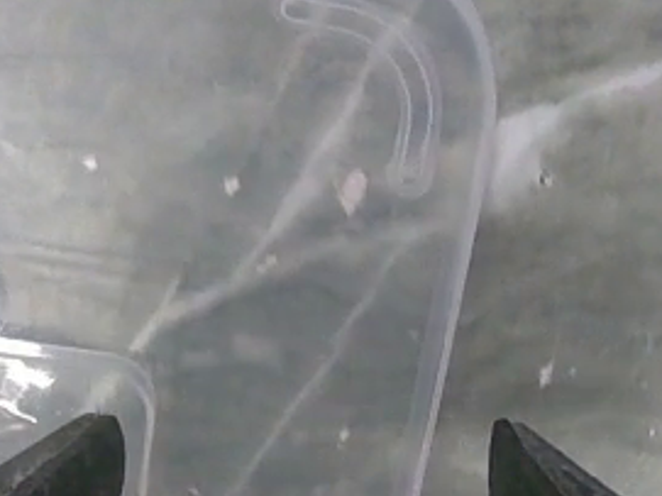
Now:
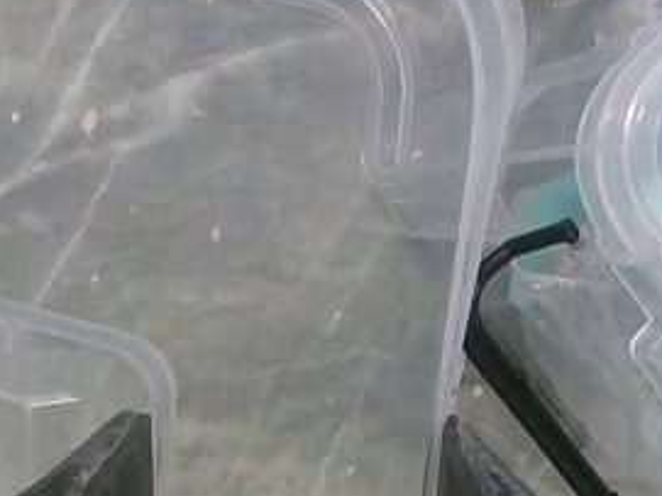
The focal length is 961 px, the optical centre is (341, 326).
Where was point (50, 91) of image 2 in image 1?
[290, 141]
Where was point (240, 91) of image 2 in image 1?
[623, 139]
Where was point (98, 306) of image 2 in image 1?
[346, 472]
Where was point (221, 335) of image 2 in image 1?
out of view
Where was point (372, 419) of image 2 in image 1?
out of view
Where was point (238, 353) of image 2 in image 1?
out of view
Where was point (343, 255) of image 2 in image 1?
out of view
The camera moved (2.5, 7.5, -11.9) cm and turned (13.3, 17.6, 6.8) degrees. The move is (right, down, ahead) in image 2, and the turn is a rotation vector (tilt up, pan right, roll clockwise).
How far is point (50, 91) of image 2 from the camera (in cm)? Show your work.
In image 1: (290, 141)
Lens distortion: small
With the camera's turn undone = (290, 141) rotated by (-13.3, -17.6, -6.8) degrees = (-28, 389)
Parallax in y = 389 − 91 = 298 px
Pixels from centre = 389 − 326 = 63 px
Depth = (focal length × move down − pixels from centre × move ahead) ÷ parallax = (961 × 7.5 − 63 × (-11.9)) ÷ 298 = (7207.5 − (-749.7)) ÷ 298 = 7957.2 ÷ 298 = 26.7 cm
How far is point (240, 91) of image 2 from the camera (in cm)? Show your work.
In image 1: (623, 139)
Lens distortion: small
With the camera's turn undone = (623, 139) rotated by (-13.3, -17.6, -6.8) degrees = (308, 355)
Parallax in y = 355 − 91 = 264 px
Pixels from centre = 355 − 326 = 29 px
Depth = (focal length × move down − pixels from centre × move ahead) ÷ parallax = (961 × 7.5 − 29 × (-11.9)) ÷ 264 = (7207.5 − (-345.1)) ÷ 264 = 7552.6 ÷ 264 = 28.6 cm
